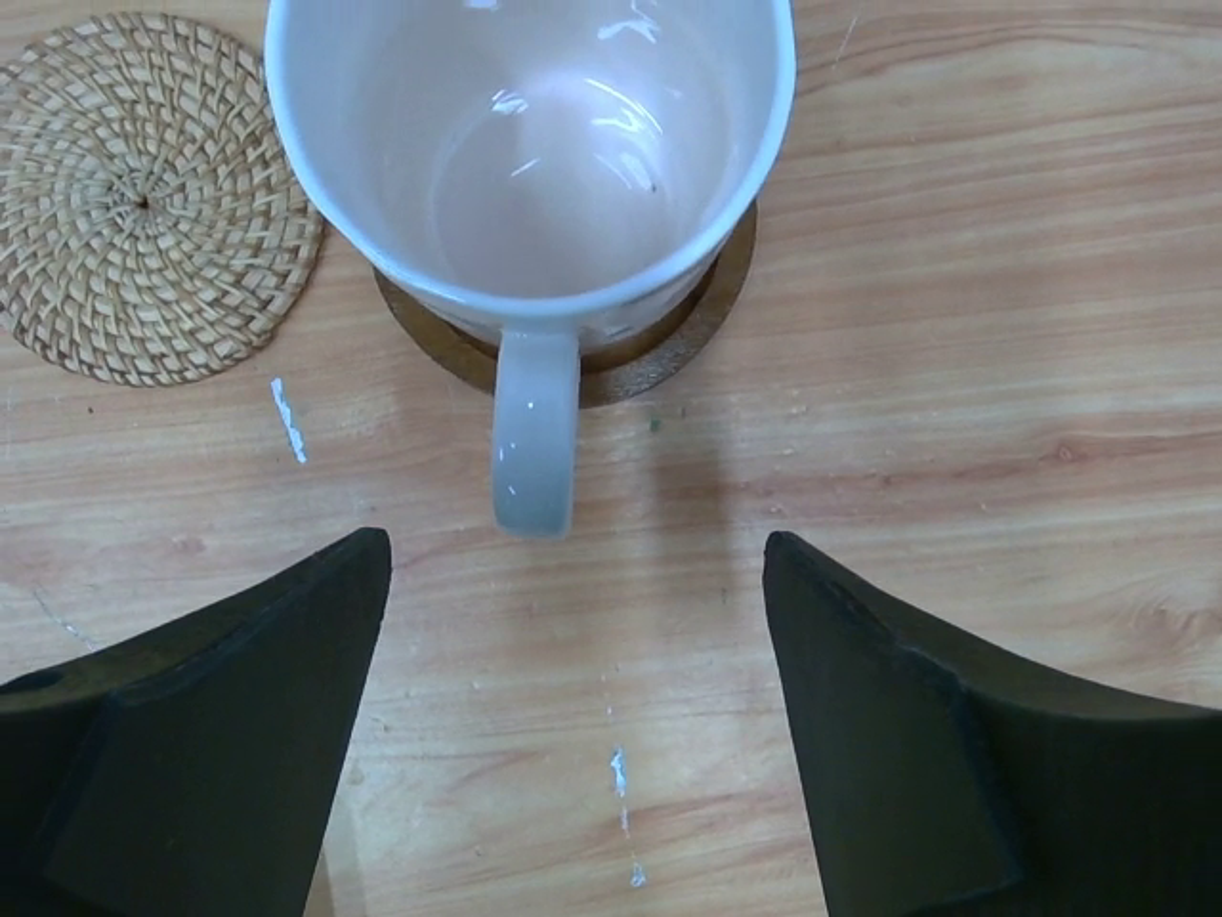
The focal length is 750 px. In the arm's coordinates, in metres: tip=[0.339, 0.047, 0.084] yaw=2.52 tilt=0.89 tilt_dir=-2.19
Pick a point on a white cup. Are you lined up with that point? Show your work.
White cup: pixel (545, 163)
Spot straight below the gripper: (580, 525)
Gap right in the picture ≈ -0.011 m
Gap up in the picture ≈ 0.105 m
Picture right, in the arm's axes = (cos(yaw), sin(yaw)) = (cos(2.52), sin(2.52)) = (-0.813, 0.582)
Picture up, in the arm's axes = (-sin(yaw), cos(yaw)) = (-0.582, -0.813)
Move = gap right × picture right + gap up × picture up = -0.011 × (-0.813, 0.582) + 0.105 × (-0.582, -0.813) = (-0.052, -0.092) m
Goal = tip + move = (0.339, 0.047) + (-0.052, -0.092) = (0.287, -0.045) m
Length of the move = √((-0.052)² + (-0.092)²) = 0.106 m
Lined up (within 0.02 m)? 0.106 ≥ 0.02, so no
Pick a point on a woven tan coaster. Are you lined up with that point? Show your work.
Woven tan coaster: pixel (163, 230)
Spot straight below the gripper: (580, 525)
Gap right in the picture ≈ -0.121 m
Gap up in the picture ≈ 0.084 m
Picture right, in the arm's axes = (cos(yaw), sin(yaw)) = (cos(2.52), sin(2.52)) = (-0.813, 0.582)
Picture up, in the arm's axes = (-sin(yaw), cos(yaw)) = (-0.582, -0.813)
Move = gap right × picture right + gap up × picture up = -0.121 × (-0.813, 0.582) + 0.084 × (-0.582, -0.813) = (0.049, -0.139) m
Goal = tip + move = (0.339, 0.047) + (0.049, -0.139) = (0.388, -0.092) m
Length of the move = √(0.049² + (-0.139)²) = 0.147 m
Lined up (within 0.02 m)? 0.147 ≥ 0.02, so no
